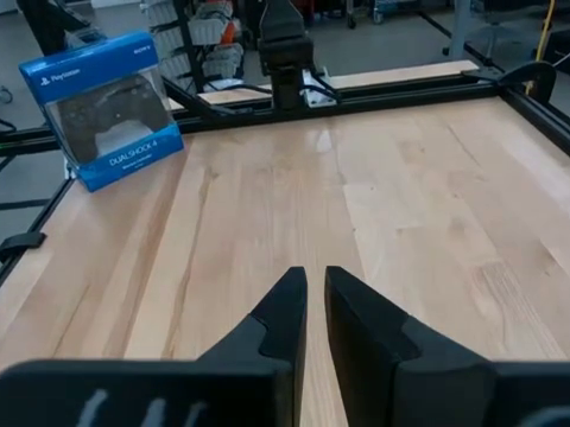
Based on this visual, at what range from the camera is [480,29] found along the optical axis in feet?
10.47

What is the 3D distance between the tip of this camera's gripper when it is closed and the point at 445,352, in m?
0.05

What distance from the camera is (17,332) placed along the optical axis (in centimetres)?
38.0

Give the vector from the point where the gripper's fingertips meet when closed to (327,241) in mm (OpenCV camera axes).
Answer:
(39, 12, 323)

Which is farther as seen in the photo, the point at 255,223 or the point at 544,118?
the point at 544,118

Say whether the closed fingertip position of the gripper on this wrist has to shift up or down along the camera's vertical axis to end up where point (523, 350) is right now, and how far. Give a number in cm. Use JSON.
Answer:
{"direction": "down", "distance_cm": 9.1}

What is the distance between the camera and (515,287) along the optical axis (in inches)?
14.07

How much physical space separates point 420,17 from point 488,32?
0.82m

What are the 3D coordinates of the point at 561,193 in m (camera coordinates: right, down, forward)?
(0.319, -0.023, 0.448)

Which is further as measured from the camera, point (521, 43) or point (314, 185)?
point (521, 43)

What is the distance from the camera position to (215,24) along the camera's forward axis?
2519 millimetres

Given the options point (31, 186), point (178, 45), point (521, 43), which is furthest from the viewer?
point (521, 43)

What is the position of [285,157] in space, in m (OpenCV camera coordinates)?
(0.000, -0.086, 0.583)

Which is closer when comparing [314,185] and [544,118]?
[314,185]

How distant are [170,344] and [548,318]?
333 mm

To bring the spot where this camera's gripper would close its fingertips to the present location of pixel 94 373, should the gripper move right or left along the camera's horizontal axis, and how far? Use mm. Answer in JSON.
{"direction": "left", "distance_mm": 25}

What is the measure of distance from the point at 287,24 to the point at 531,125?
0.40 meters

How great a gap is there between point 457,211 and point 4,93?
4.10 meters

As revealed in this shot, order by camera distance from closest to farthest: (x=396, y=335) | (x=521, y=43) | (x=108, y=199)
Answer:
(x=396, y=335), (x=108, y=199), (x=521, y=43)

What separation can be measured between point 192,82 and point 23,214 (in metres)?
1.32

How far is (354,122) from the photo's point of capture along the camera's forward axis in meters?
0.64

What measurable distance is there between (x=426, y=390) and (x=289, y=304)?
3.5cm

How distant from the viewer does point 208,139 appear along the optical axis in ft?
2.16

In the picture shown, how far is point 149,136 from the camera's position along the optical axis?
59.5cm

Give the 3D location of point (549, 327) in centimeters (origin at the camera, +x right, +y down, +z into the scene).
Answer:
(22.1, 9.6, 32.3)

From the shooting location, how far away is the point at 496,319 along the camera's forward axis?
334 millimetres

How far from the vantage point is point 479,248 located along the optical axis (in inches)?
15.71
